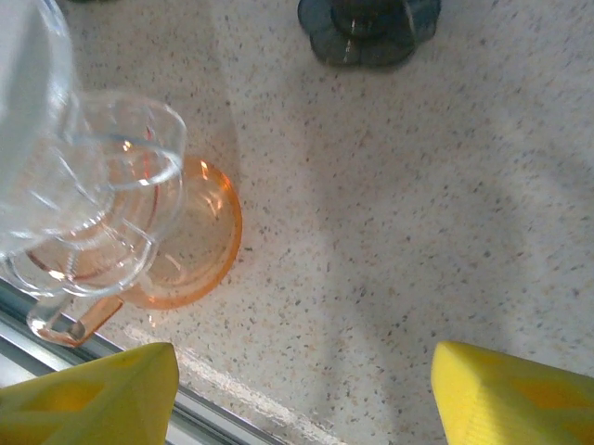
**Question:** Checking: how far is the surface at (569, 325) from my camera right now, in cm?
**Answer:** Maybe 20 cm.

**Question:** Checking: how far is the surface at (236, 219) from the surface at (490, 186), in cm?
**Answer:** They're about 16 cm apart.

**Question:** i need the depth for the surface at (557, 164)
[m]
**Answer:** 0.22 m from the camera.

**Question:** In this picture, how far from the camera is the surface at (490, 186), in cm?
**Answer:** Approximately 22 cm.

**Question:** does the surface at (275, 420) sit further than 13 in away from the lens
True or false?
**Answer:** False

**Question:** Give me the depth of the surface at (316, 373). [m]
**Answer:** It's about 0.22 m away.

